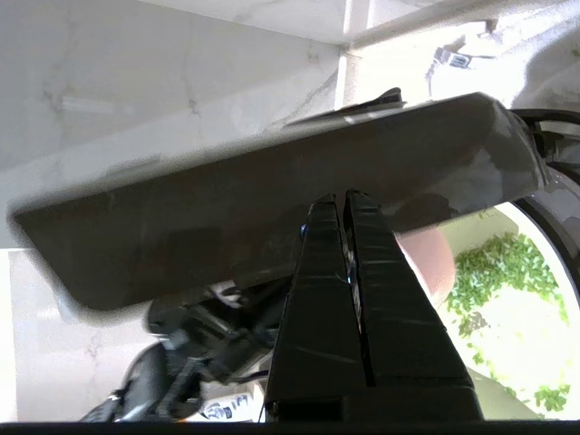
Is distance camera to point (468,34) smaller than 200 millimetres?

nope

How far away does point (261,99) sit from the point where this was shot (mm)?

~762 millimetres

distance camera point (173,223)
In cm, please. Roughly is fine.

~15 centimetres

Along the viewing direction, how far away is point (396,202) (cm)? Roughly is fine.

~17 centimetres

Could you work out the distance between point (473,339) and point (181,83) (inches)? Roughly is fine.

~24 inches

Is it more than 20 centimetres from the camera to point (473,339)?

yep

